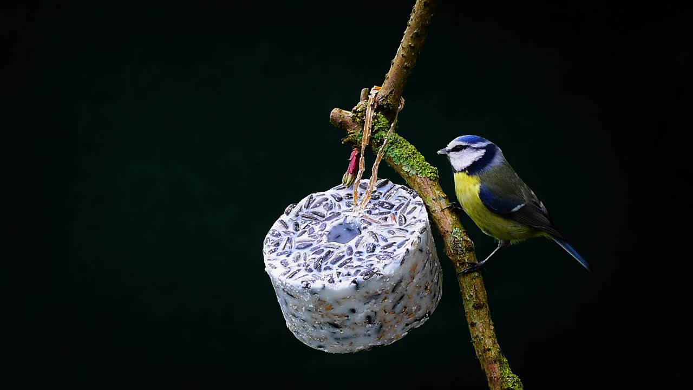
Measure how far the white fat block near (354, 268) and the bird near (497, 196) are from each other. about 125 mm
Measure how far the spot at (480, 174) and the spot at (386, 299) are from each other. about 118 mm
Measure how far the spot at (308, 315) and the spot at (488, 218) are from each other. about 143 mm
Estimate how far from the lens the white fat block near (354, 268) is. about 431 mm
How far does the bird near (497, 196) lie from the point of view of this shot? about 514 mm
quick q: the spot at (488, 218) under 1000 mm from the cam? yes
Pick the nearer of the spot at (308, 315) and the spot at (480, 174). the spot at (308, 315)
depth from camera for the spot at (386, 299) about 433 mm
